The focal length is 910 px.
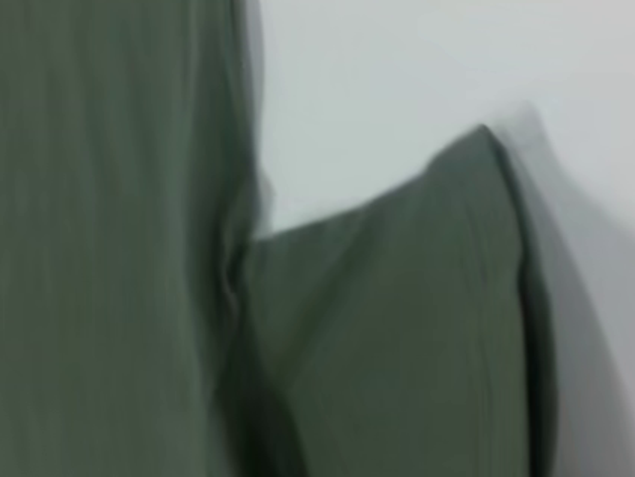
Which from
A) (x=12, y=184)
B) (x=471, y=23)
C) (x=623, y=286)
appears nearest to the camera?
(x=623, y=286)

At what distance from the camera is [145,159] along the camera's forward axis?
0.353 meters

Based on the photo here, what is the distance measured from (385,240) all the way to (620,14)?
0.292 feet

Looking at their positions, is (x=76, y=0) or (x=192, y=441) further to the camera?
(x=76, y=0)

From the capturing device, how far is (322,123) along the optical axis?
0.304m

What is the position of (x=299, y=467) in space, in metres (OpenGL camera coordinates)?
(-0.006, -0.070, -0.279)

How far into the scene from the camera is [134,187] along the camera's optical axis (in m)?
0.353

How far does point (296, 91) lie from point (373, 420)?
0.382ft

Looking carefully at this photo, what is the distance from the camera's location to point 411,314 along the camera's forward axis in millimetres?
268

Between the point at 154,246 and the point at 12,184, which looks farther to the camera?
the point at 12,184

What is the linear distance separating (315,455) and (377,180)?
0.087m

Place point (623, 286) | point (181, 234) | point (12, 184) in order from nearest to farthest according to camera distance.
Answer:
point (623, 286) → point (181, 234) → point (12, 184)

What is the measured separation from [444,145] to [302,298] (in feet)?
0.214

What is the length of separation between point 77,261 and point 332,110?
0.424ft

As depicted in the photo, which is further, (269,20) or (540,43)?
(269,20)

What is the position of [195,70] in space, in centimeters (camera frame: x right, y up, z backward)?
(-4.6, 6.3, -34.6)

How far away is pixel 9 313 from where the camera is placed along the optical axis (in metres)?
0.384

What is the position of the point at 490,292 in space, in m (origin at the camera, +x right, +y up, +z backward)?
(0.048, -0.015, -0.254)

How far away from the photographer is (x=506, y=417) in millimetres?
244

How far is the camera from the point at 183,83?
349mm

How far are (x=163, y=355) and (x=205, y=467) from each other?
0.049 meters

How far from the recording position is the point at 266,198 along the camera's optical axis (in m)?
0.312

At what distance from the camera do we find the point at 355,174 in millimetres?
292
